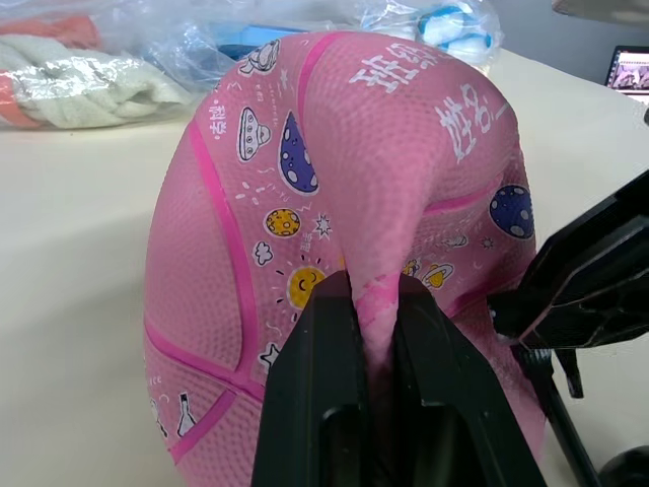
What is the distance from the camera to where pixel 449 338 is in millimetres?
65

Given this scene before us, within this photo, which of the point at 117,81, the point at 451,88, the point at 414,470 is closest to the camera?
the point at 414,470

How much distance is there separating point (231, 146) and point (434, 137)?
0.068m

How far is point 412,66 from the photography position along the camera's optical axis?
9.1 centimetres

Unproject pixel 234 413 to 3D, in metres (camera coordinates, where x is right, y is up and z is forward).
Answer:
(-0.025, -0.046, 0.107)

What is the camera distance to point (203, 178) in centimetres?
12.3

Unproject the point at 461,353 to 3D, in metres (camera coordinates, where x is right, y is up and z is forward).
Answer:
(0.021, -0.018, 0.063)

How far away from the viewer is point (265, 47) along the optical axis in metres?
0.124

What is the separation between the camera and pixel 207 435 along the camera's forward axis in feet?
0.361

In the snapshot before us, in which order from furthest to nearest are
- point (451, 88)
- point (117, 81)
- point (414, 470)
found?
point (117, 81) > point (451, 88) > point (414, 470)

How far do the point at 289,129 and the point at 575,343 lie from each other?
0.108 m

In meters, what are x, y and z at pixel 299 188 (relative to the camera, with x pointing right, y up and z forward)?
(-0.008, 0.016, 0.117)

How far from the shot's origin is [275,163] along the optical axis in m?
0.119

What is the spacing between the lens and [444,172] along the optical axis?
0.087 metres

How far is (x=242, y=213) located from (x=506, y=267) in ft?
0.290

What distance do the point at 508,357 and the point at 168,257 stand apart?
113 millimetres

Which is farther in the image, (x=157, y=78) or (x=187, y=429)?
(x=157, y=78)

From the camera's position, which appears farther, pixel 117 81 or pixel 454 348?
pixel 117 81

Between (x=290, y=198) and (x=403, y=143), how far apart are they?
0.049 metres

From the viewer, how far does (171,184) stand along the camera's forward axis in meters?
0.129

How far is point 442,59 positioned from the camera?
100mm

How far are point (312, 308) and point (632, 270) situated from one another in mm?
87
